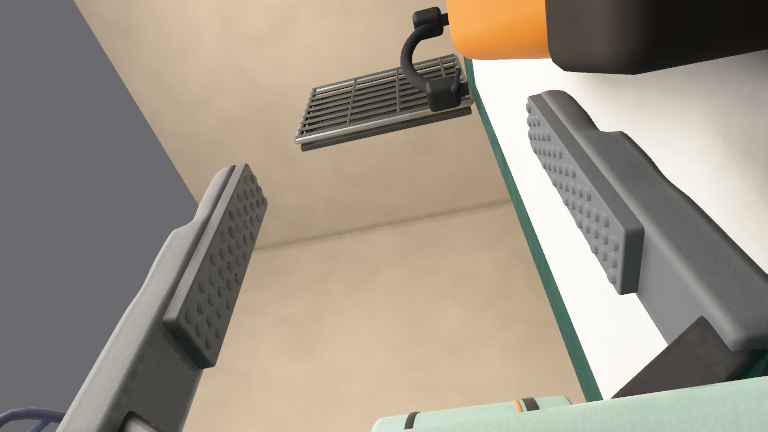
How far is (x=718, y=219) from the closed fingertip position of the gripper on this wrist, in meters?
0.101

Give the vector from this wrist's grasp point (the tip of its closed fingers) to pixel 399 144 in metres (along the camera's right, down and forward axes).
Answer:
(0.098, -0.440, 2.786)

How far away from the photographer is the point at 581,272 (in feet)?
1.023

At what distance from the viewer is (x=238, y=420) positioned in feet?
7.673

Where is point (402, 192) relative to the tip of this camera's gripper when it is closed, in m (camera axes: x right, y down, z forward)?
(0.127, -0.144, 3.010)

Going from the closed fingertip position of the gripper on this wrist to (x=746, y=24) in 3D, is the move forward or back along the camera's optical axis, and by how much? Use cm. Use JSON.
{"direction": "back", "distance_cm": 6.0}

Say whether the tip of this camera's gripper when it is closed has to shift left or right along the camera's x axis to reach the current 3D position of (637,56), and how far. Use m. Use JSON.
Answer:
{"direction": "right", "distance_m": 0.041}

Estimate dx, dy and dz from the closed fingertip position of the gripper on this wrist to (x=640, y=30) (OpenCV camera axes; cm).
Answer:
(4.0, -1.2, -6.0)

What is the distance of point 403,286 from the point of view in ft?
9.175

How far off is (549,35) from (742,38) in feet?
0.115

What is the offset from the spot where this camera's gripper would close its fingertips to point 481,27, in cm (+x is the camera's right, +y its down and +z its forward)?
(3.4, -4.9, 2.9)

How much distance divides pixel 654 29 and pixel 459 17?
133 millimetres

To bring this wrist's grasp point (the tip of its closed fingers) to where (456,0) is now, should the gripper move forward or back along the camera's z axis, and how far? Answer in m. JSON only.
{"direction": "forward", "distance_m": 0.060}

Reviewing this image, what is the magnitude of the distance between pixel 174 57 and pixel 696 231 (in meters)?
2.956

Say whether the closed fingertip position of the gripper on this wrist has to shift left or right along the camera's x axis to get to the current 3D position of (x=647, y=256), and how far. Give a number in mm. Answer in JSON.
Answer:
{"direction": "right", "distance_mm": 43}

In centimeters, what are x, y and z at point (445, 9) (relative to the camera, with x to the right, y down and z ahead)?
(32.8, -110.2, 242.9)

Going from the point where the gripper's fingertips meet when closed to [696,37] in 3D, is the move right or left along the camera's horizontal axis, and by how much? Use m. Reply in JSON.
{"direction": "right", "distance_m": 0.050}

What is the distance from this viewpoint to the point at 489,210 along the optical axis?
3166 mm

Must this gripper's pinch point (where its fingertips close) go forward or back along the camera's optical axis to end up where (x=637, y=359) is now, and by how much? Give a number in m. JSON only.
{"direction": "forward", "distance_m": 0.099}

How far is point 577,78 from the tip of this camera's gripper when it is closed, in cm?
15.7
